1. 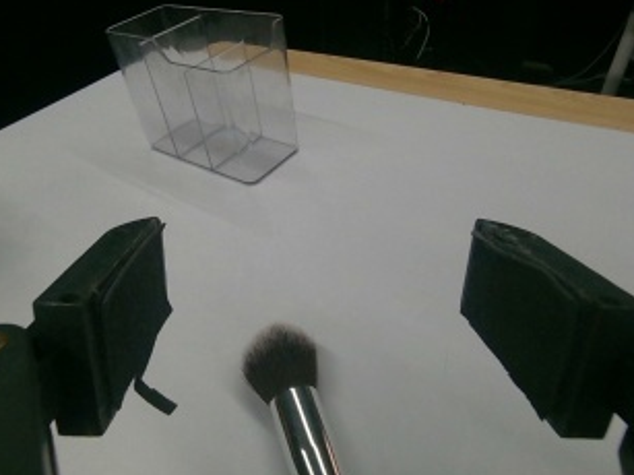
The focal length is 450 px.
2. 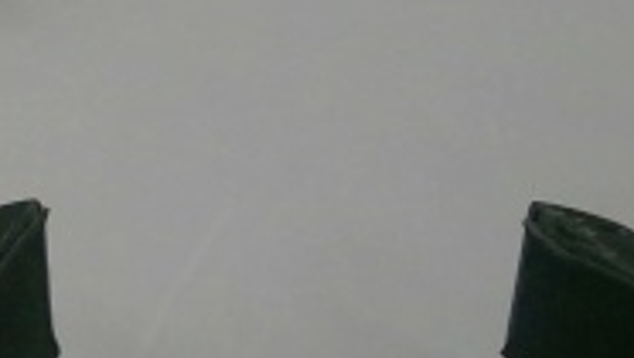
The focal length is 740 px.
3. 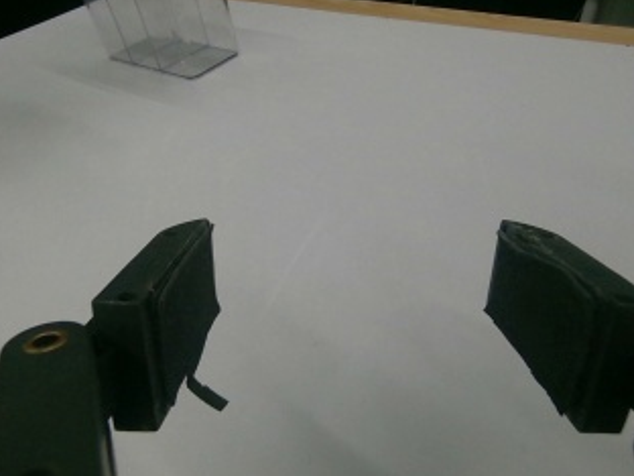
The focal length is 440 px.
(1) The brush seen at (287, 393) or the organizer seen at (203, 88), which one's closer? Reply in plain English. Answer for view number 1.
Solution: Going with the brush.
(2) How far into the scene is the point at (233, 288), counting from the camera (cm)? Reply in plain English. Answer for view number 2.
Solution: 20.4 cm.
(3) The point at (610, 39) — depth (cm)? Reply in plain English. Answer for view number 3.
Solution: 36.9 cm, roughly.
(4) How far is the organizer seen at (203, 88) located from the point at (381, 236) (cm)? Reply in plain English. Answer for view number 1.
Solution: Somewhere around 14.9 cm.
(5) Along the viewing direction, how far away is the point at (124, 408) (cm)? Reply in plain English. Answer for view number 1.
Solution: It's roughly 20.2 cm from the lens.
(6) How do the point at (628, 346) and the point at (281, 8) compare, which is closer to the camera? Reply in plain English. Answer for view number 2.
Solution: The point at (628, 346) is closer to the camera.
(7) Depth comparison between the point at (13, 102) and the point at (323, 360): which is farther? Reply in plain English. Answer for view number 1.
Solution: It's the point at (13, 102).
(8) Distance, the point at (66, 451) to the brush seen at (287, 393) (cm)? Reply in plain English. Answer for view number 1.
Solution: Roughly 10.4 cm in a straight line.
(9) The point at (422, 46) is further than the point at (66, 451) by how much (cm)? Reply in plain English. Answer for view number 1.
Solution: It's 158.7 cm farther away.
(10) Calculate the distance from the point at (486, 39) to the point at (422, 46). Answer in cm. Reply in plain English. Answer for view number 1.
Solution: It comes to 24.8 cm.
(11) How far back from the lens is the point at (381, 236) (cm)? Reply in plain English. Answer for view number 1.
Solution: Maybe 27.5 cm.
